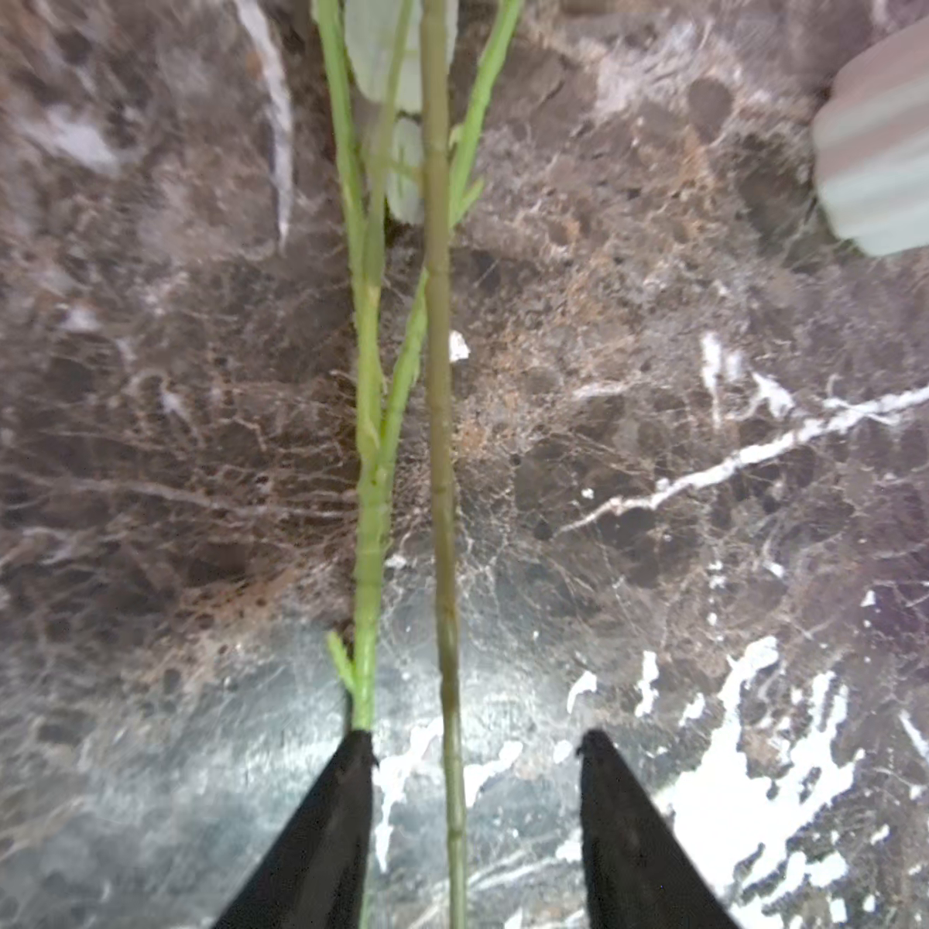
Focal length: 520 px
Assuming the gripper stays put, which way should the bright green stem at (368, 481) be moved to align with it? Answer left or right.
right
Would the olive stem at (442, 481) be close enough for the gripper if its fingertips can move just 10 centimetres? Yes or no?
yes
